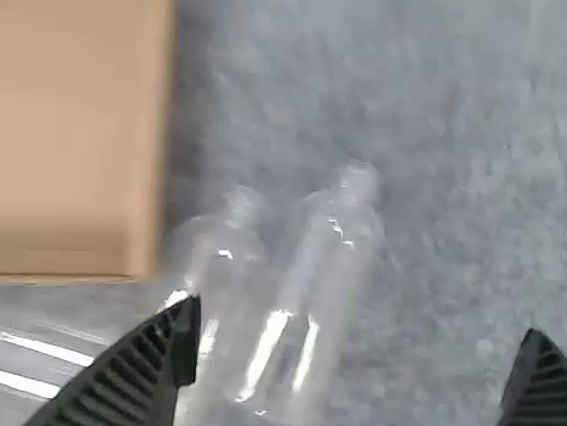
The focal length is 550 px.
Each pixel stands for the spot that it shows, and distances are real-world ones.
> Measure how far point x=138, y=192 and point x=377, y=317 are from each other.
About 13.0 centimetres
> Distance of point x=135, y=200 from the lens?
About 26.4 centimetres
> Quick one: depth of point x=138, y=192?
About 26.5 centimetres
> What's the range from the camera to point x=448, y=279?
About 26.9 centimetres
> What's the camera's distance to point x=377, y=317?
About 26.3 centimetres
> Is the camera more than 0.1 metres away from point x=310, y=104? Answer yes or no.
Yes
